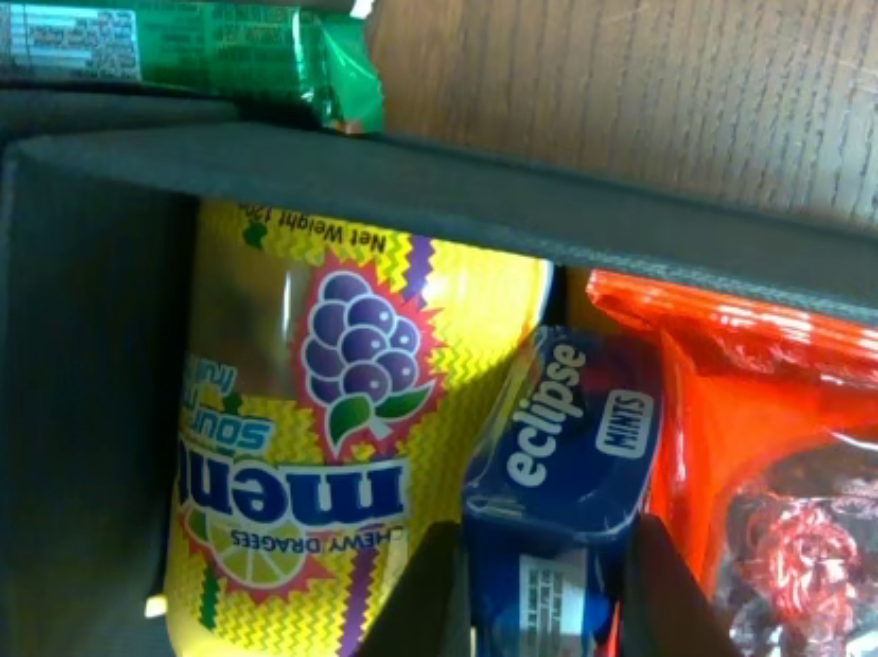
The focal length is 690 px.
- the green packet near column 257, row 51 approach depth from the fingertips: 0.06 m.
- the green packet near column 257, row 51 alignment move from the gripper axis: Left 0.05 m; up 0.06 m.
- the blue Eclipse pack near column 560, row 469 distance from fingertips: 0.02 m.
